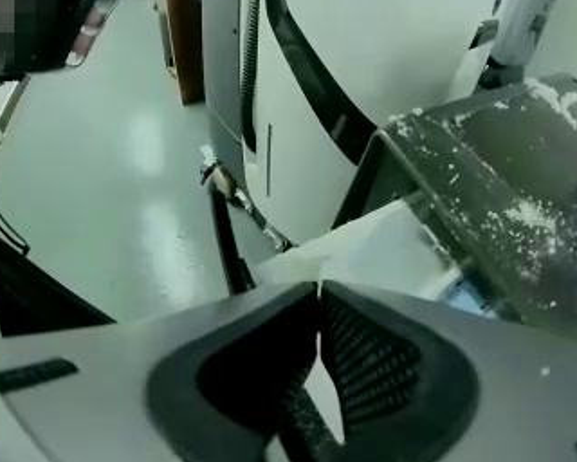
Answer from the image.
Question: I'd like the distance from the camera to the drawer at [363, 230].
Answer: 17.7 cm or so.

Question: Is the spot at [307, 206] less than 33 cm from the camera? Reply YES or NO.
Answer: NO.

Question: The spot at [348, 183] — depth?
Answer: Around 50.3 cm.

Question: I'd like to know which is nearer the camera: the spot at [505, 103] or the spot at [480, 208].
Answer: The spot at [480, 208], it seems.

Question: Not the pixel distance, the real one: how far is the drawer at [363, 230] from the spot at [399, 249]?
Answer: roughly 2.7 cm

